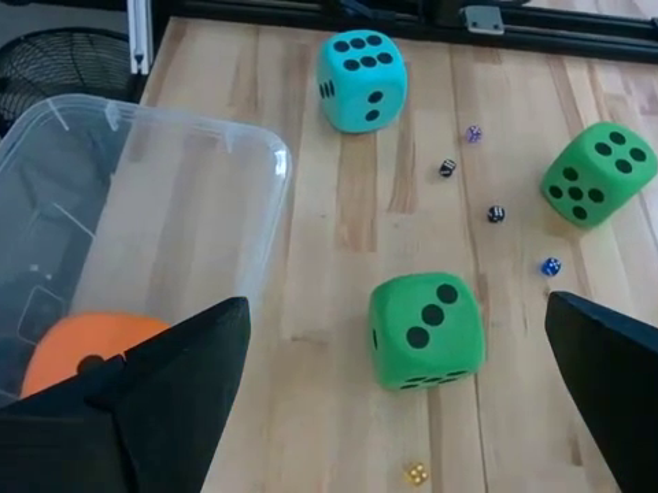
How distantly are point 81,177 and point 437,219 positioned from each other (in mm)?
328

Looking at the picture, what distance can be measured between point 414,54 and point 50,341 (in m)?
0.517

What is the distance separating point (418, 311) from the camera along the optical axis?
0.336 meters

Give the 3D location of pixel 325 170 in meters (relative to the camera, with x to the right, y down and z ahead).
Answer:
(-0.003, -0.083, 0.491)

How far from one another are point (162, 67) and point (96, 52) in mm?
582

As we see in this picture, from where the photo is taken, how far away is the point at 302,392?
15.06 inches

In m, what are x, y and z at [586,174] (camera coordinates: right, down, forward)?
(0.253, -0.071, 0.419)

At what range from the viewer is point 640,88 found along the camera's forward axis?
1.890 ft

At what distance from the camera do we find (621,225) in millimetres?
470

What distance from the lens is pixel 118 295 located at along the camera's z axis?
418mm

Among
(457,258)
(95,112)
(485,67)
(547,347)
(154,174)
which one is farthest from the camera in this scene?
(485,67)

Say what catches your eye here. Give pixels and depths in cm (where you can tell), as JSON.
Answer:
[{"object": "orange-red die", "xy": [92, 352], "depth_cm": 31.0}, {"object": "clear plastic bin", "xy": [122, 151]}, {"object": "bright green soft die", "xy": [427, 329], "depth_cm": 32.9}]

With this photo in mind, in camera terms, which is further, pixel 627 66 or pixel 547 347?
pixel 627 66

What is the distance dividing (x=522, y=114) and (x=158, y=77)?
0.448 meters

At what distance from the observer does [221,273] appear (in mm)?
431

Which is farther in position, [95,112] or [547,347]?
[547,347]

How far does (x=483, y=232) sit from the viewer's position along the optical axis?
461 mm

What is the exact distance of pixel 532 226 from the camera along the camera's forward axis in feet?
1.528
